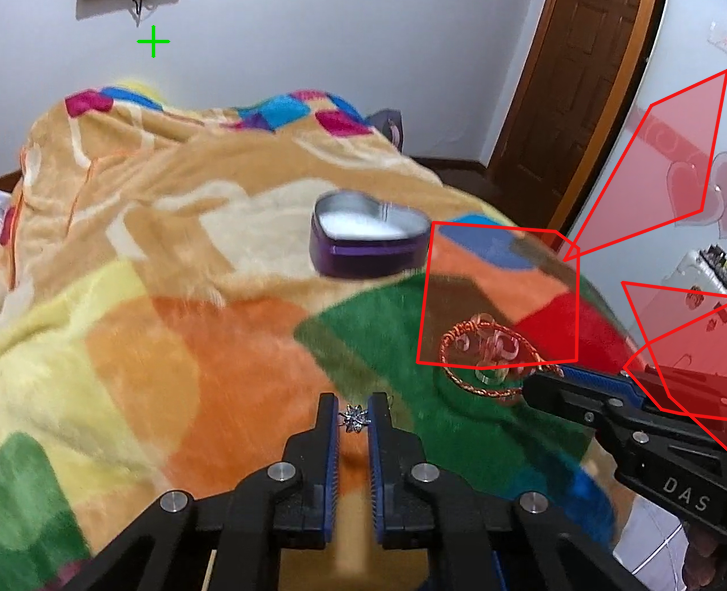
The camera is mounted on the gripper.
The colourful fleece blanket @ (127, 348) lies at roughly 13.2cm from the camera.
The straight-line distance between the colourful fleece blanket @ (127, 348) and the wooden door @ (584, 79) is 212.0cm.
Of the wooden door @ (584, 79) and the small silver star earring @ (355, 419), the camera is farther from the wooden door.
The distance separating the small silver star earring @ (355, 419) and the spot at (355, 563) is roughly 6.0cm.
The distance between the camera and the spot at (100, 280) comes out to 17.0cm.
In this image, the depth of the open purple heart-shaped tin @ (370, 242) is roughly 24.4cm.
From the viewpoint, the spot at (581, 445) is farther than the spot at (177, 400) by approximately 4.7cm.
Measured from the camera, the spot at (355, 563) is 10.4cm away.
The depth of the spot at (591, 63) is 125.0cm.
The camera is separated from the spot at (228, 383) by 14.1cm.
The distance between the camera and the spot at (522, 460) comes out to 16.0cm.
